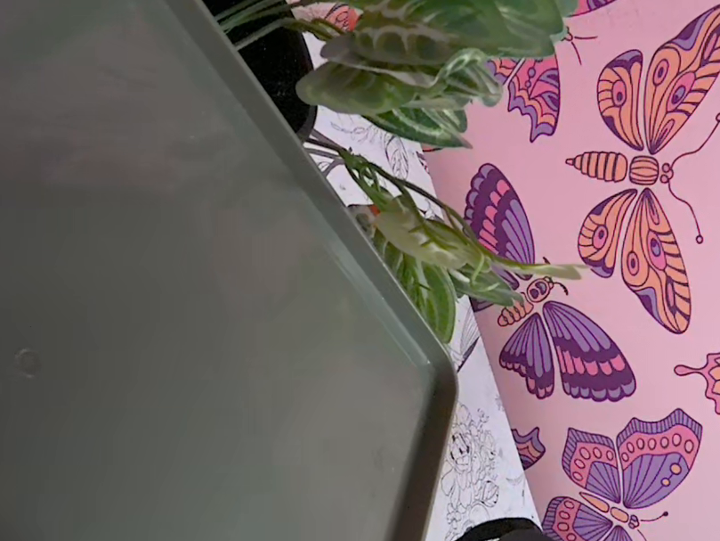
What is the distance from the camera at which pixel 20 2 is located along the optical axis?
14.1 cm

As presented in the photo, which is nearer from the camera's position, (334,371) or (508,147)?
(334,371)

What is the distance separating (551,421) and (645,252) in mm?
229

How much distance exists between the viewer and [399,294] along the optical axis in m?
0.21

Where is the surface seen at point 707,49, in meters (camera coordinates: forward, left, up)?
(0.589, -0.356, 0.210)

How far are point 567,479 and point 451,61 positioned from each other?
2.125ft

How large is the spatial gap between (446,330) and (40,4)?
148 mm

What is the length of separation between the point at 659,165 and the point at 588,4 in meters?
0.18

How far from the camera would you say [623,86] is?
2.098 ft

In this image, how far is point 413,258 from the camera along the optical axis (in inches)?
8.21

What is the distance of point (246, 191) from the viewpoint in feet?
0.57

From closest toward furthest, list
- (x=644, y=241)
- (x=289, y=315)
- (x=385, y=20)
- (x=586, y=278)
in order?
(x=289, y=315) → (x=385, y=20) → (x=644, y=241) → (x=586, y=278)

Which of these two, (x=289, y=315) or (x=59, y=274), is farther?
(x=289, y=315)

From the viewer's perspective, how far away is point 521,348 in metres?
0.74

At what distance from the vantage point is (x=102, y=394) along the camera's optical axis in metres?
0.13

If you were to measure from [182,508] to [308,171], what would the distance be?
101 millimetres

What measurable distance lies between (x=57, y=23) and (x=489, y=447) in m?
0.60

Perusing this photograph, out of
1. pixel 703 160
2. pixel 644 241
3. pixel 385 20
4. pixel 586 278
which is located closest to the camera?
pixel 385 20

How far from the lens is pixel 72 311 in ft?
0.42

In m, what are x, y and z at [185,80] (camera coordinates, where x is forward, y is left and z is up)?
(0.170, 0.044, 0.045)

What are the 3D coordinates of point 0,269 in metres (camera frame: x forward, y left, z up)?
(0.120, 0.064, -0.001)

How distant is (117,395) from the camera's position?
12.7cm

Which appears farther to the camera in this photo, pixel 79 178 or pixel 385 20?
pixel 385 20
